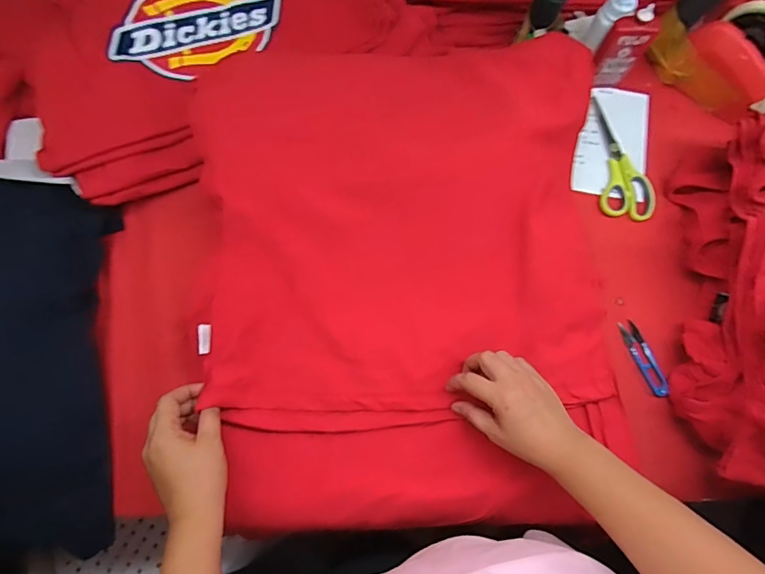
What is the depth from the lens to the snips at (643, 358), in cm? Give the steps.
Edge pixels: (627, 321), (667, 397)
Physical span parallel to the image plane: about 11.2 cm
Span in pixels = sqrt((667 - 627)^2 + (397 - 321)^2) = 86 px
Focal length: about 440 px
Depth = focal length * physical span / span in pixels = 440 * 11.2 / 86 = 57.3 cm
